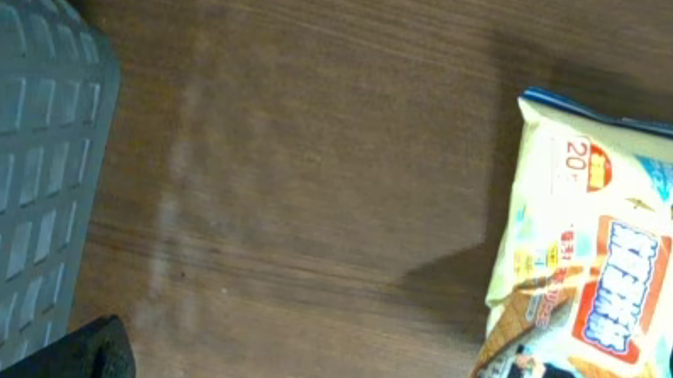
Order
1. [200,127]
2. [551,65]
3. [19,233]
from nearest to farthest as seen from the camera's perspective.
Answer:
[19,233]
[551,65]
[200,127]

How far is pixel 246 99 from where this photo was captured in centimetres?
35.9

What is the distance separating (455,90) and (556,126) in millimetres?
70

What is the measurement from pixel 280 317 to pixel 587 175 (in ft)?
0.707

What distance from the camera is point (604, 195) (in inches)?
11.73

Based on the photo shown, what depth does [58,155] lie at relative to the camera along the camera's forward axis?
310mm

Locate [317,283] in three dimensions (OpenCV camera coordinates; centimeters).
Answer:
(-1.1, 6.2, 37.1)

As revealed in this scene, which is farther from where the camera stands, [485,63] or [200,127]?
[200,127]

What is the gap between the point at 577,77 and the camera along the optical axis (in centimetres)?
32.8

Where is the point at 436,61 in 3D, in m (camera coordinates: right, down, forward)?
(0.063, -0.080, 0.339)

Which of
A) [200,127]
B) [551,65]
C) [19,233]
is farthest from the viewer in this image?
[200,127]

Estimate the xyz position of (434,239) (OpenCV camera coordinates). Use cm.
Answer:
(6.4, 3.3, 35.6)

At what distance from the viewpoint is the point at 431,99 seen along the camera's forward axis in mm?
343

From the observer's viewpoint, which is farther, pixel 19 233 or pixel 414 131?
pixel 414 131

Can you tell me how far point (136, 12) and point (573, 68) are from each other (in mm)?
281

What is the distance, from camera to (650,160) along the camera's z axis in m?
0.289

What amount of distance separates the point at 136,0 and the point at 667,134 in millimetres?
343

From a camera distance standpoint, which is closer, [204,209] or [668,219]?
[668,219]

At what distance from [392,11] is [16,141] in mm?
212

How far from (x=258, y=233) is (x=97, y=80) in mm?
133

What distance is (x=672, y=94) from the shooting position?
32.1 centimetres

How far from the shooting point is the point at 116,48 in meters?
0.366

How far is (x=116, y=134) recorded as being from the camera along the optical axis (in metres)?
0.375
